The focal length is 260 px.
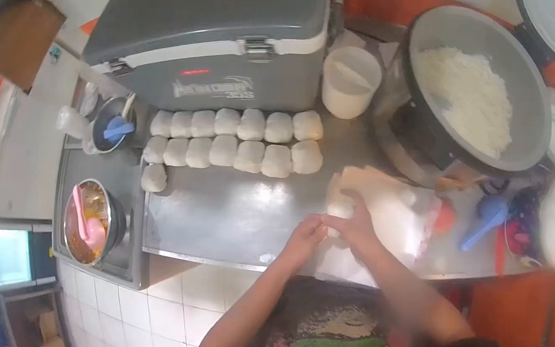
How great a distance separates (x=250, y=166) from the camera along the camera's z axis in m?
0.669

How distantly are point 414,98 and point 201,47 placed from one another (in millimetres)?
359

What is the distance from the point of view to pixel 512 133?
0.417 meters

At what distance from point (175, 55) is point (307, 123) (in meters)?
0.377

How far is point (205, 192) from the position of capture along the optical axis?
0.690 m

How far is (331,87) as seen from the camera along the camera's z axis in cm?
55.3

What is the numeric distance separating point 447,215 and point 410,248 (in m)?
0.143

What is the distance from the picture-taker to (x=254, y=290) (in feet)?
1.444

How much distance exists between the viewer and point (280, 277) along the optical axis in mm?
457

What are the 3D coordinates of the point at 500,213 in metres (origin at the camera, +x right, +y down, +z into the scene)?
(0.655, 0.106, 0.548)

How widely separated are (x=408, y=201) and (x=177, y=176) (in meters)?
0.637

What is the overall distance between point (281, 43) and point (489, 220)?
724 millimetres

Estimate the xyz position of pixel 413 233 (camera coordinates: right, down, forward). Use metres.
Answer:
(0.344, 0.149, 0.582)

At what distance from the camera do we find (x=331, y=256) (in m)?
0.594

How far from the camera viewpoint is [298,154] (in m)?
0.650

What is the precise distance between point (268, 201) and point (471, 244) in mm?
597

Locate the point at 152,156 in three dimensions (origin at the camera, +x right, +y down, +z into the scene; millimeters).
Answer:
(-385, -56, 725)

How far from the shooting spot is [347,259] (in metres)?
0.603
